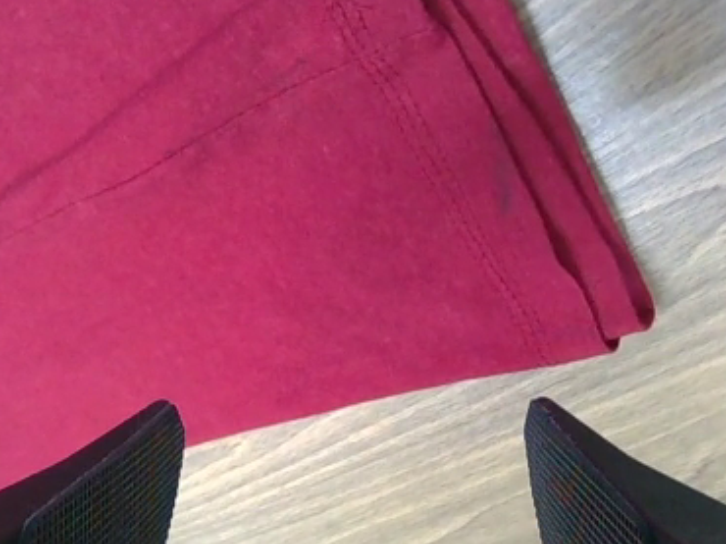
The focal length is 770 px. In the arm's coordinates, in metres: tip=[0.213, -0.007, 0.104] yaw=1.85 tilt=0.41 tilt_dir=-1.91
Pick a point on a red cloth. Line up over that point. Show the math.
Red cloth: at (128, 120)
Where the gripper would land: (463, 201)
Error right in the picture ≈ -0.106 m
Error up in the picture ≈ 0.012 m
Picture right, in the arm's axes = (cos(yaw), sin(yaw)) = (cos(1.85), sin(1.85)) = (-0.276, 0.961)
Picture up, in the arm's axes = (-sin(yaw), cos(yaw)) = (-0.961, -0.276)
Move = error right × picture right + error up × picture up = -0.106 × (-0.276, 0.961) + 0.012 × (-0.961, -0.276) = (0.018, -0.105) m
New position = tip + move = (0.213, -0.007) + (0.018, -0.105) = (0.231, -0.112) m
Length of the move = √(0.018² + (-0.105)²) = 0.107 m
Lined up before the move (within 0.02 m)? 0.107 ≥ 0.02, so no
